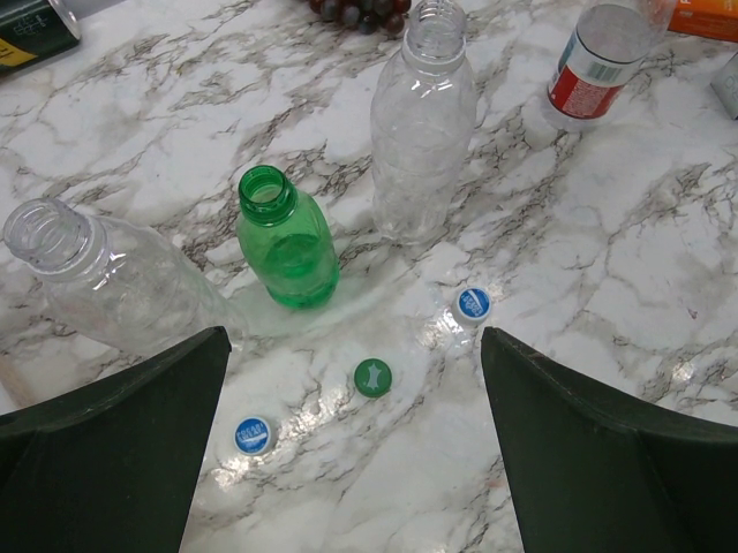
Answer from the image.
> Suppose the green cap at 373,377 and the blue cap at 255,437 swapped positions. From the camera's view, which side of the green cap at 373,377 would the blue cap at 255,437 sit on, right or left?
Right.
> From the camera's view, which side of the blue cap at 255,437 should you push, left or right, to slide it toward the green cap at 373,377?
Left.
